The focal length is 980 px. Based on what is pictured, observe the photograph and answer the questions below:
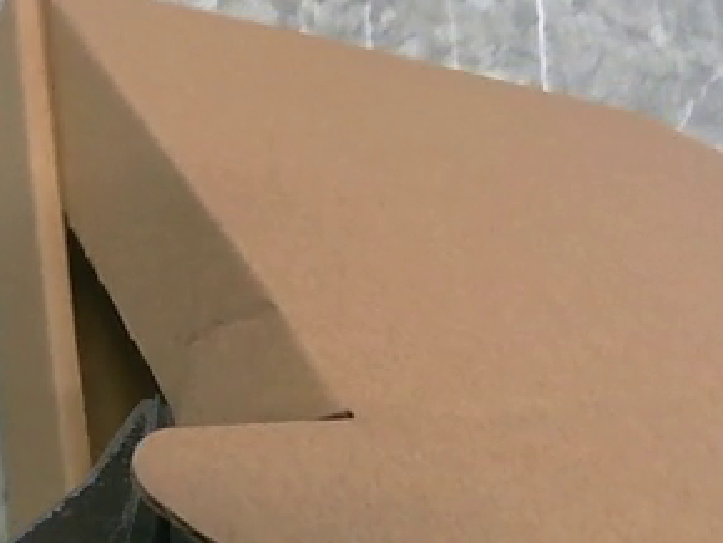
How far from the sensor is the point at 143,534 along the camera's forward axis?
91 millimetres

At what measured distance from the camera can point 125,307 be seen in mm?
146

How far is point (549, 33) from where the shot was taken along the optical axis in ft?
1.178

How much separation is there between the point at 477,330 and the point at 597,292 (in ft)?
0.107

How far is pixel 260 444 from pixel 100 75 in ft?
0.298

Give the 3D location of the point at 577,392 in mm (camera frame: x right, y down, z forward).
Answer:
(26, 15, 125)

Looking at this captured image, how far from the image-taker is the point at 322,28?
0.932ft

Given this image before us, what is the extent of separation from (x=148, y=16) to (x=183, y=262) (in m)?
0.076

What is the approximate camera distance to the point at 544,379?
124 millimetres

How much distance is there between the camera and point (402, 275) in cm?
13.5

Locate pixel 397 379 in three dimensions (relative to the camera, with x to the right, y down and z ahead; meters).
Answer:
(0.004, 0.012, 0.112)

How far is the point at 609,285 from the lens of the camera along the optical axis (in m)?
0.159

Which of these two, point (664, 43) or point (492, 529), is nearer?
point (492, 529)

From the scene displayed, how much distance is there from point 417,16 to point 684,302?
17.6 centimetres

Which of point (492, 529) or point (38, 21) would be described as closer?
point (492, 529)

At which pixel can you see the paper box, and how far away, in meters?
(474, 359), 0.122 meters

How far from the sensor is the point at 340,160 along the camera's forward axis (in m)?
0.164

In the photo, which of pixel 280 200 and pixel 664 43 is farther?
pixel 664 43
